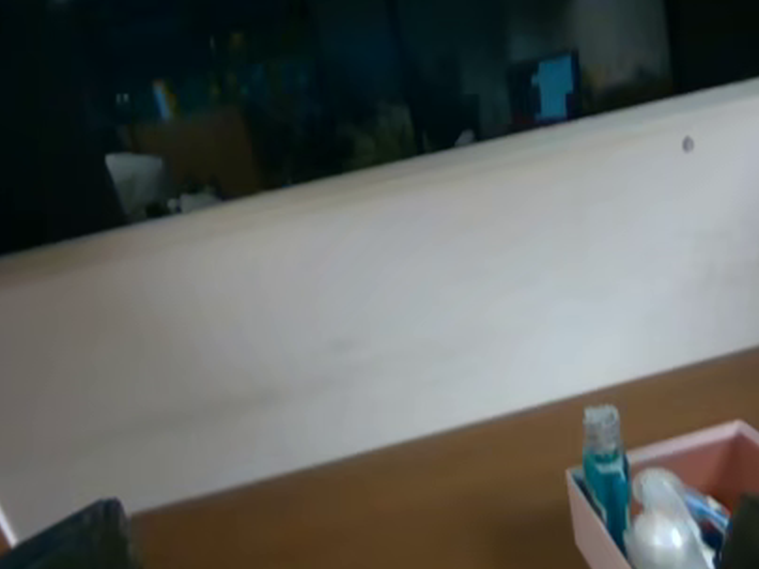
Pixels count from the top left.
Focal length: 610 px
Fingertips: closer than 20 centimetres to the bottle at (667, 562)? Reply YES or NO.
NO
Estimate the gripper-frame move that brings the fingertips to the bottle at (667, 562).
right: 17.3 centimetres / down: 29.0 centimetres / forward: 25.1 centimetres
